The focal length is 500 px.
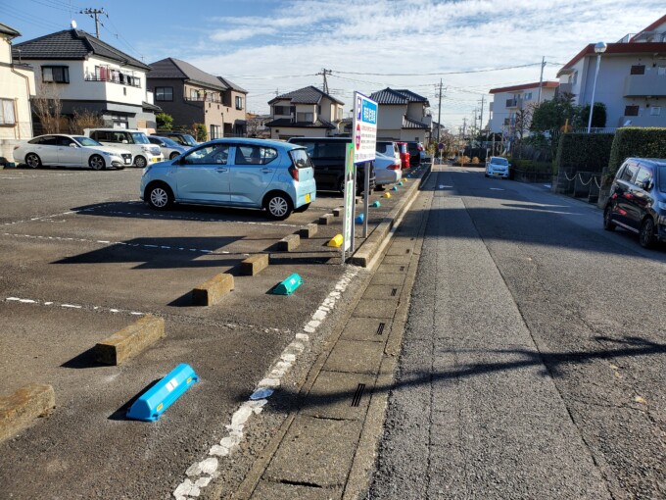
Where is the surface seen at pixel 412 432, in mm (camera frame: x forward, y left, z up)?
(3199, -506, -1159)

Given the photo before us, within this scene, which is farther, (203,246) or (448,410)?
(203,246)

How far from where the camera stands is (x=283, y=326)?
15.8 ft

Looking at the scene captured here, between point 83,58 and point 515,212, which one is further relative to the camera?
point 83,58

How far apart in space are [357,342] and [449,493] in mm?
2085

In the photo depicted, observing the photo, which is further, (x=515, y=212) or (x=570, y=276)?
(x=515, y=212)

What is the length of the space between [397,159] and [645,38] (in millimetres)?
34033

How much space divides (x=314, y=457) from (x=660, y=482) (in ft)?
6.26

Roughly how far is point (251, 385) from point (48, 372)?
59.3 inches

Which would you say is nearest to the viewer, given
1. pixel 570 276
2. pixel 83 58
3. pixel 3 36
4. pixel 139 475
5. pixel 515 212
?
pixel 139 475

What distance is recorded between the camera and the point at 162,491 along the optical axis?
256 cm

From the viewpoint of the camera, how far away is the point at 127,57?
36.8m

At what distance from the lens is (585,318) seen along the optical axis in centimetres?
538

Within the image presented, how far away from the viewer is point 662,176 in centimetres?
1002

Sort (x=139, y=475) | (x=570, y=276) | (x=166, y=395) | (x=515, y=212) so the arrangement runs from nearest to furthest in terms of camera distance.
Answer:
1. (x=139, y=475)
2. (x=166, y=395)
3. (x=570, y=276)
4. (x=515, y=212)

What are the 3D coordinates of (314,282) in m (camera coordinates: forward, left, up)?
(6.27, 0.23, -0.41)

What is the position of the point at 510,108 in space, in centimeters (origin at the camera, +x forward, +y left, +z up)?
(6919, -2439, 1942)

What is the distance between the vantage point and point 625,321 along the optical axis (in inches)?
209

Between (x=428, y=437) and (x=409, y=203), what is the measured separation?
13694mm

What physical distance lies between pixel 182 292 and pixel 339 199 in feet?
33.4

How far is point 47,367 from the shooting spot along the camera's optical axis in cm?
380

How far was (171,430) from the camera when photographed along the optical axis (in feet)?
10.1

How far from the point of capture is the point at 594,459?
2.96 m
